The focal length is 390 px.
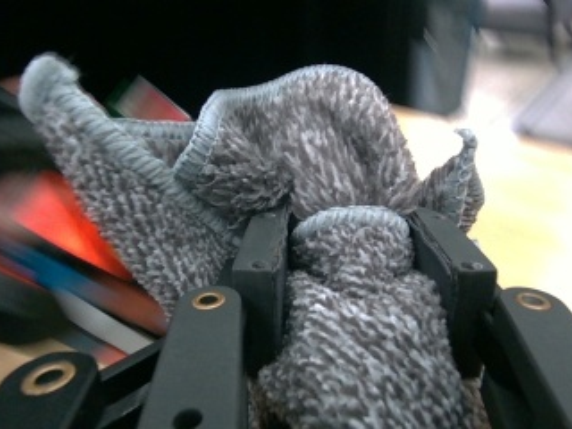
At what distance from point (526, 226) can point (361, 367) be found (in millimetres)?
330

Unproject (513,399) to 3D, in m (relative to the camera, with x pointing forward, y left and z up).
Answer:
(0.060, -0.037, -0.030)

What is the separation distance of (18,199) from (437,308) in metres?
0.157

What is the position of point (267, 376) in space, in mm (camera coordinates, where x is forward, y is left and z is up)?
(70, 3, -29)

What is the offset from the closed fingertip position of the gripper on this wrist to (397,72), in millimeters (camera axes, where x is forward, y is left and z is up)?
(1237, -380, 510)

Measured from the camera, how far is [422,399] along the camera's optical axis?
6.3 centimetres

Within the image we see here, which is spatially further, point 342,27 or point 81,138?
point 342,27

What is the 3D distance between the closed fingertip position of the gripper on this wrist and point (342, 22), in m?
1.403

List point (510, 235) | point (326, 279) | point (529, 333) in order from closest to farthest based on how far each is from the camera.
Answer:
point (529, 333)
point (326, 279)
point (510, 235)

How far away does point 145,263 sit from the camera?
9.7 cm

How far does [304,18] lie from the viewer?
135.7 cm

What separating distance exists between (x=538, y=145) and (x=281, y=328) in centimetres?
48.4

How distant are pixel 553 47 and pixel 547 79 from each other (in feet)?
1.532

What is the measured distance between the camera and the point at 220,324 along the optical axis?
6.2 cm

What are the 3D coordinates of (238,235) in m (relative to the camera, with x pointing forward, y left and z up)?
(0.098, 0.012, -0.005)

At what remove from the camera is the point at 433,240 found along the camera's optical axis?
0.083m

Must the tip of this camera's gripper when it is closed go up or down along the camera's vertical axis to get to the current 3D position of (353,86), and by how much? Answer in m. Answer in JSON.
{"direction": "up", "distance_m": 0.039}

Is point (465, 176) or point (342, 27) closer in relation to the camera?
point (465, 176)

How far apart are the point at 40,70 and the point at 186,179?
0.061 meters

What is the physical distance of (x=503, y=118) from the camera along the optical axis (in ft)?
6.100

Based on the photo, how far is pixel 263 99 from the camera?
102mm

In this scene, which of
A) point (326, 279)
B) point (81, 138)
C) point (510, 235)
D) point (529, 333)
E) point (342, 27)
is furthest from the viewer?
point (342, 27)

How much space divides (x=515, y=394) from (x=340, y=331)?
0.030 meters

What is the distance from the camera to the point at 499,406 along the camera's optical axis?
2.36 inches

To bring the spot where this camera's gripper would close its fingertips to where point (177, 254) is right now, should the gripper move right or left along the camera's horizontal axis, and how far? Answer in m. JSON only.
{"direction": "left", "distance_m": 0.043}

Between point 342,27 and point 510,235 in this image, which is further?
point 342,27

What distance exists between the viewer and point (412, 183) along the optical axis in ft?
0.331
